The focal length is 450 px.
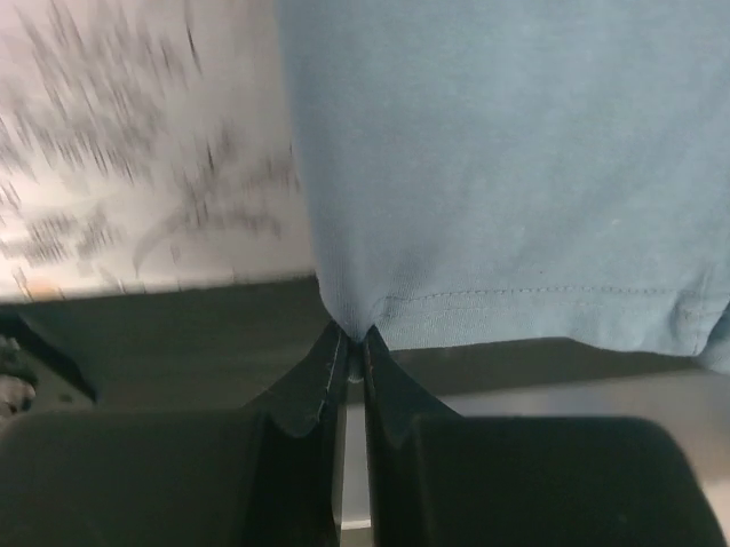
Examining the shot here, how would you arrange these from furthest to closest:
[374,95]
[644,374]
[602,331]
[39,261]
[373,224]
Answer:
1. [644,374]
2. [602,331]
3. [39,261]
4. [373,224]
5. [374,95]

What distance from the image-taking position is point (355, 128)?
0.090 m

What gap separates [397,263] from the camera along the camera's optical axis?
0.121m

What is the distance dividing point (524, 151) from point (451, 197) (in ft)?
0.061

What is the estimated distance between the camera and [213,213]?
0.128m

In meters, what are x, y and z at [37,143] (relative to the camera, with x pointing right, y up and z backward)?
(-0.078, 0.031, -0.104)

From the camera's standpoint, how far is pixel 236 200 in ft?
0.410

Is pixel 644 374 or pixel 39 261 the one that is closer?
pixel 39 261

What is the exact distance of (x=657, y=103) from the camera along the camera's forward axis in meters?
0.094

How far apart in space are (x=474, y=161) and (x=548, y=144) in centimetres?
1.6

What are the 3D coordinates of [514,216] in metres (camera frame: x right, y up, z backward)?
(0.037, 0.014, -0.112)

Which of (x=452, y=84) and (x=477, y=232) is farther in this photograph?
(x=477, y=232)

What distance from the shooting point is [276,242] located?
0.459ft

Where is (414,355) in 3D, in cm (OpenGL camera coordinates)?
(2.3, -3.9, -21.2)

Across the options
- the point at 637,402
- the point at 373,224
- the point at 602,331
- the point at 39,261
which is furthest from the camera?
the point at 637,402

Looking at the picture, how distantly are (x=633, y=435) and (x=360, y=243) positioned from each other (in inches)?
3.32

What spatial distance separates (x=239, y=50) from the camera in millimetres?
92

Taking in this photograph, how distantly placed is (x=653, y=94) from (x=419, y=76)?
5.0 centimetres

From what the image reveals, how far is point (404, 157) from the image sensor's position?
0.097m

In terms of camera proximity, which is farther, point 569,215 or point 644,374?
point 644,374

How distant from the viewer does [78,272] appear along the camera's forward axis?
142 mm

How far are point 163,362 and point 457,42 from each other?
174 millimetres

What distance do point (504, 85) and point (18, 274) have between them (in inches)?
5.95
